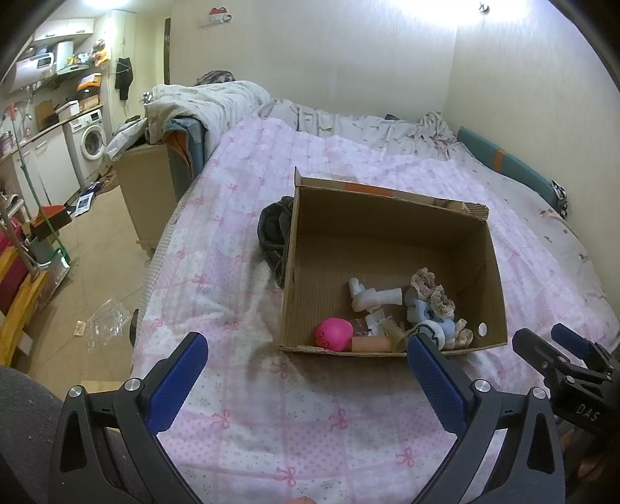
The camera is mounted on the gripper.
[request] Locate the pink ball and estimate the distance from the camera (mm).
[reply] (x=333, y=333), 263 mm
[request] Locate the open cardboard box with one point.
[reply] (x=388, y=217)
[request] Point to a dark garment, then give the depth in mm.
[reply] (x=275, y=233), 374 mm
